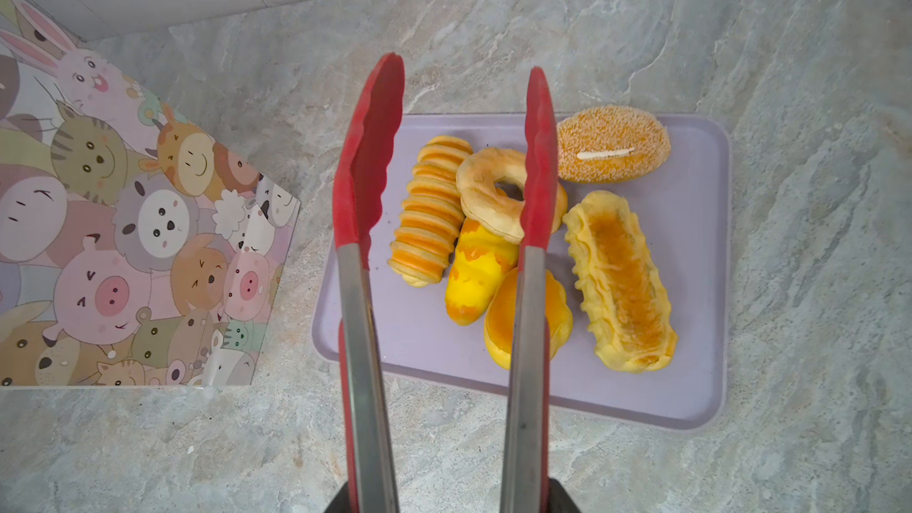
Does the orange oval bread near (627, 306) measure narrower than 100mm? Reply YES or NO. YES
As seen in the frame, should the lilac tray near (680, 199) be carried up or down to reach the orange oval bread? Down
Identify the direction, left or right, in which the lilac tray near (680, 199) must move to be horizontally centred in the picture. Left
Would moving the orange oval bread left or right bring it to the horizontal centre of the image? Left
